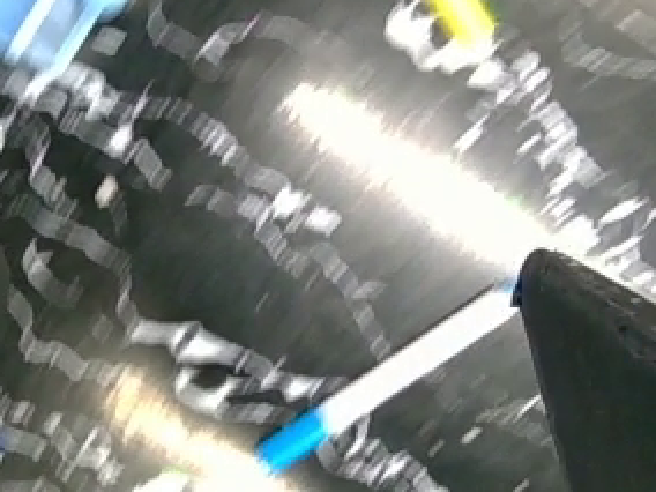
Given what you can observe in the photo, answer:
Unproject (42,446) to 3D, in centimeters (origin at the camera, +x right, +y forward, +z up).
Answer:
(-11.1, 35.2, -7.8)

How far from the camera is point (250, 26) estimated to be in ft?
1.164

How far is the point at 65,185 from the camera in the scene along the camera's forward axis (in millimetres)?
347

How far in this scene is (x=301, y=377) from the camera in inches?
14.41

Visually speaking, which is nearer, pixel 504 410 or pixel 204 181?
pixel 204 181

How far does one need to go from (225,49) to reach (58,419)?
0.521 ft

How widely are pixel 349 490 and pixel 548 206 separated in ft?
0.461

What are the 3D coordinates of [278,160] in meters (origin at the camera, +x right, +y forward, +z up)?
(-0.020, 0.359, 0.034)

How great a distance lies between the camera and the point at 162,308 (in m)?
0.356

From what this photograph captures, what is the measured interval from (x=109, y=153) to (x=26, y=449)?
0.390ft

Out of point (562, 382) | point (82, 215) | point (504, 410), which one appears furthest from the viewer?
point (504, 410)

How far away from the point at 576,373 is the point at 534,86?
26.1 centimetres

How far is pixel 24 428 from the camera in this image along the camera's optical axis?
35.1 centimetres

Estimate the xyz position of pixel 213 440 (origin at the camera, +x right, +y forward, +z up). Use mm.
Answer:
(-46, 362, -76)

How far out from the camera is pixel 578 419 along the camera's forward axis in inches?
5.18

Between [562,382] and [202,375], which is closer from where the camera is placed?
[562,382]

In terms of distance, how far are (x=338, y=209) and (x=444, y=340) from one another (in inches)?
2.65

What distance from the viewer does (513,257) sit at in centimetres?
37.6

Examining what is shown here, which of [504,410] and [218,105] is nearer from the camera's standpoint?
[218,105]

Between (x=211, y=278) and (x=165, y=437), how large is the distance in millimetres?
65

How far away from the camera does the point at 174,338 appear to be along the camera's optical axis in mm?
358

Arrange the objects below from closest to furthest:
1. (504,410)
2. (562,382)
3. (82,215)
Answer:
(562,382) < (82,215) < (504,410)

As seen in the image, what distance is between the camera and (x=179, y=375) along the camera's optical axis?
1.176 feet
